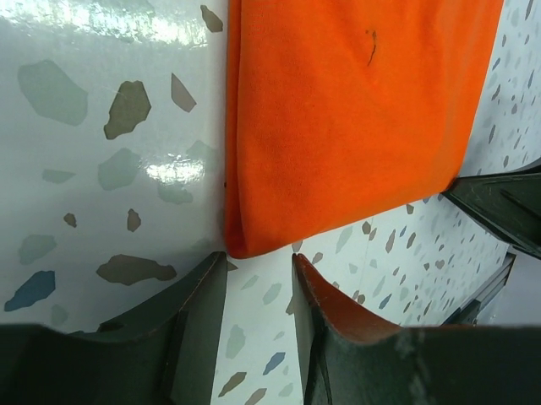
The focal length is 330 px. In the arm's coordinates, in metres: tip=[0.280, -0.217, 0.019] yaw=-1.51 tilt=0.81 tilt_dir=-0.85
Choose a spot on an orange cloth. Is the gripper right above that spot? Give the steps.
Orange cloth: at (353, 94)
Where the gripper would land: (257, 259)
Error right in the picture ≈ 0.046 m
Error up in the picture ≈ 0.069 m
Picture right, in the arm's axes = (cos(yaw), sin(yaw)) = (cos(-1.51), sin(-1.51)) = (0.061, -0.998)
Picture up, in the arm's axes = (-sin(yaw), cos(yaw)) = (0.998, 0.061)
Move = error right * picture right + error up * picture up = 0.046 * (0.061, -0.998) + 0.069 * (0.998, 0.061) = (0.072, -0.042) m
Target = tip + move = (0.280, -0.217) + (0.072, -0.042) = (0.352, -0.259) m
Distance to move = sqrt(0.072^2 + (-0.042)^2) = 0.083 m
Lined up (within 0.02 m)? 0.083 >= 0.02, so no
